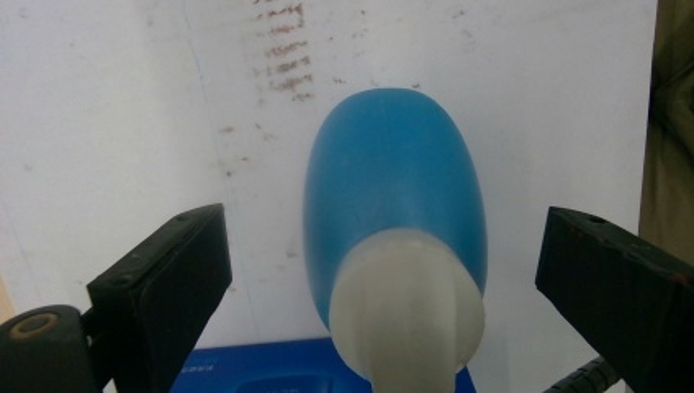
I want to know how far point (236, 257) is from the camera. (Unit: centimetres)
About 27.8 cm.
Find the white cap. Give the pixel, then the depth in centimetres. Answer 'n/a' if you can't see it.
(410, 308), 6.8 cm
